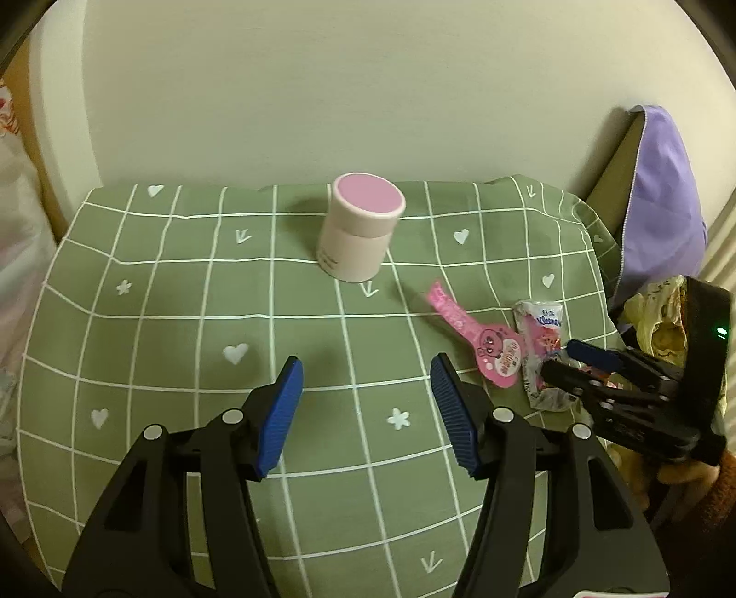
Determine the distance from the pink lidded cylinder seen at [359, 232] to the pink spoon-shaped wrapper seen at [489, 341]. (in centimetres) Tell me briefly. Around 11.8 cm, point to point.
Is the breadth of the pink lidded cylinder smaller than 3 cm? No
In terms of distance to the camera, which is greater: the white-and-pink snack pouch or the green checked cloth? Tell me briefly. The farther one is the white-and-pink snack pouch.
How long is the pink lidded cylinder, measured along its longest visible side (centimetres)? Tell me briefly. Roughly 7.8 cm.
